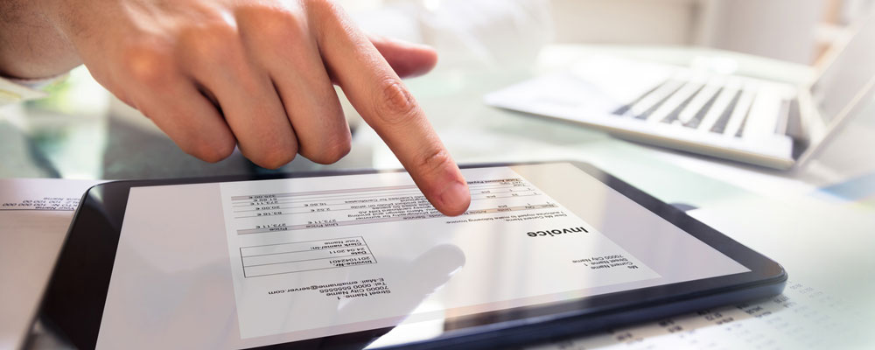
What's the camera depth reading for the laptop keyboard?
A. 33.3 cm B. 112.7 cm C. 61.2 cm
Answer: C. 61.2 cm
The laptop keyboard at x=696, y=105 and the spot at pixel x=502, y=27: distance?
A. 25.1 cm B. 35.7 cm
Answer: A. 25.1 cm
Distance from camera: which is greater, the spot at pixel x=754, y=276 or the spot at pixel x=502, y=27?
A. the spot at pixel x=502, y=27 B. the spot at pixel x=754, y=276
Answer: A. the spot at pixel x=502, y=27
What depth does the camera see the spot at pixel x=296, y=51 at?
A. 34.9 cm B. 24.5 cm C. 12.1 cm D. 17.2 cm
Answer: A. 34.9 cm
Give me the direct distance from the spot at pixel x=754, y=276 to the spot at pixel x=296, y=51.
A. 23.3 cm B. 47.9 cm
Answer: A. 23.3 cm
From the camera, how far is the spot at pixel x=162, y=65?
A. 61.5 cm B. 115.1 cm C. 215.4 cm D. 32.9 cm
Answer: D. 32.9 cm
